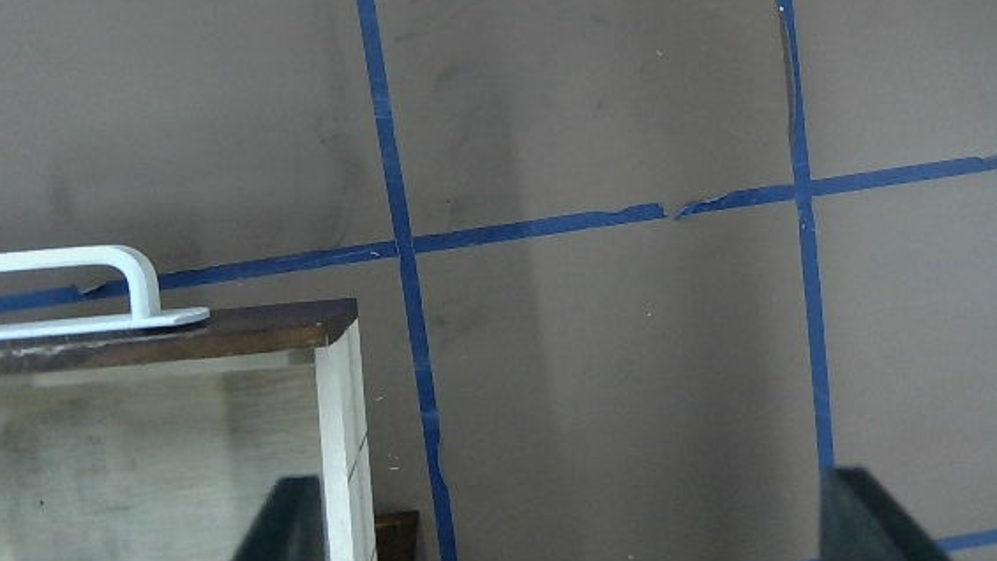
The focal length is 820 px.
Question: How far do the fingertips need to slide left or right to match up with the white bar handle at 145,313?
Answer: 15.7 centimetres left.

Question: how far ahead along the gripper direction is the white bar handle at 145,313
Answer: 16.9 centimetres.

